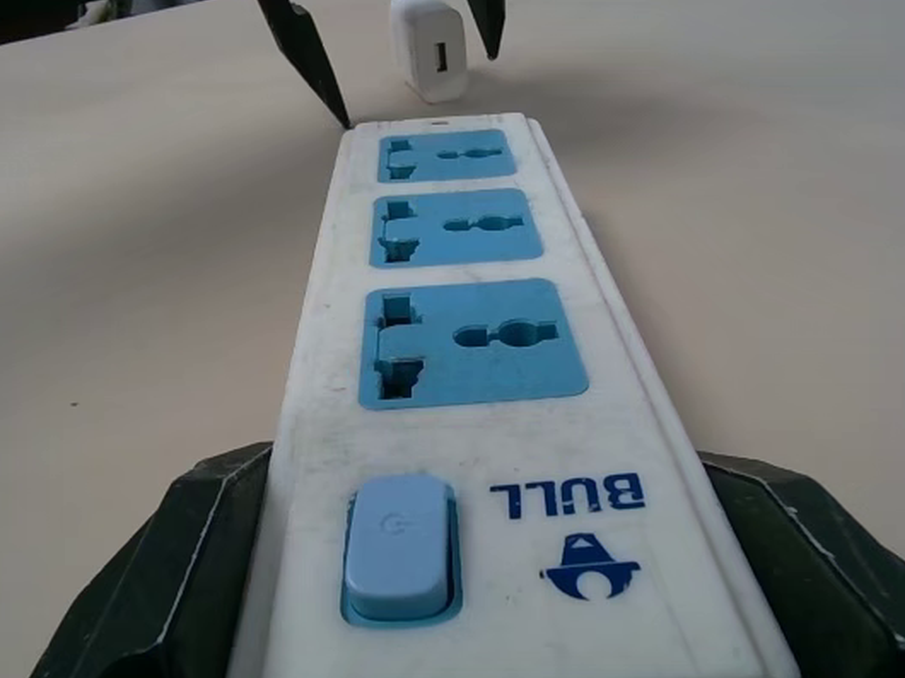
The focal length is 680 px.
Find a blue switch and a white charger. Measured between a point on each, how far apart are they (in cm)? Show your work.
Blue switch: pixel (400, 572), depth ≈ 6.8 cm
White charger: pixel (426, 24), depth ≈ 27.6 cm
Offset in the image plane ≈ 17.3 cm
Depth offset = 27.6 - 6.8 = 20.8 cm
Total distance = sqrt(offset in the image plane^2 + depth offset^2) = sqrt(17.3^2 + 20.8^2) = 27.1 cm
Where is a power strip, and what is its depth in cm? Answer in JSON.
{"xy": [502, 567], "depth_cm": 7.1}
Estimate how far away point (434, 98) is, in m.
0.30
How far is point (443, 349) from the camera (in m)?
0.10
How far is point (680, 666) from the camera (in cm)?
6.2
